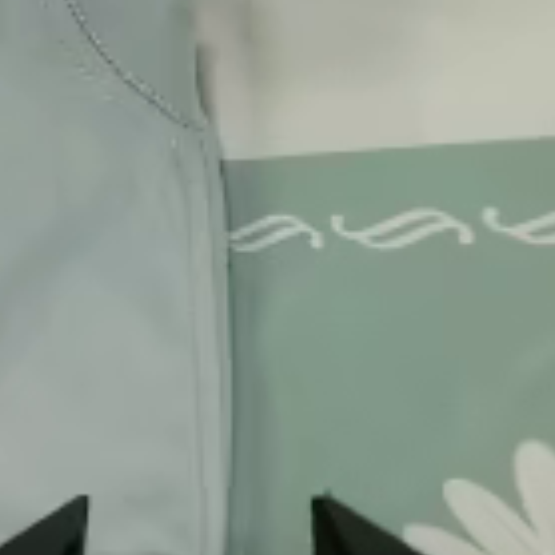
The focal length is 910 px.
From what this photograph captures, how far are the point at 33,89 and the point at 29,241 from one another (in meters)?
0.04

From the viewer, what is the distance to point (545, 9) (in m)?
0.20

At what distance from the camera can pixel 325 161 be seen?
0.23 meters

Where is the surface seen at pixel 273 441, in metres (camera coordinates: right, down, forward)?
(-0.001, 0.048, 0.267)

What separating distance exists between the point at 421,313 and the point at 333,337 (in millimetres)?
25

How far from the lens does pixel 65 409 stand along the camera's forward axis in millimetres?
286

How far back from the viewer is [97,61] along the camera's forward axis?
0.23 meters

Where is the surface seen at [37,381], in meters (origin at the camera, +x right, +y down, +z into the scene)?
(-0.077, 0.033, 0.286)

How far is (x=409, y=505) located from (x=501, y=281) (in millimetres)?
75

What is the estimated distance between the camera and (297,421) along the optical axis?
0.859 feet

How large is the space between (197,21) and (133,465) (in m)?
0.14

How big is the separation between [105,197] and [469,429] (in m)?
0.12

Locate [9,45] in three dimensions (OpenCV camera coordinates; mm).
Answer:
(-70, -61, 240)

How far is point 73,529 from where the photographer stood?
0.552 feet

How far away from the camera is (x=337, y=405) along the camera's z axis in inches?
10.05

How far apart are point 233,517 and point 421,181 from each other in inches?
4.76

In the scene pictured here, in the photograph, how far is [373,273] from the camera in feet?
0.77

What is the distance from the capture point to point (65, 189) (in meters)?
0.25
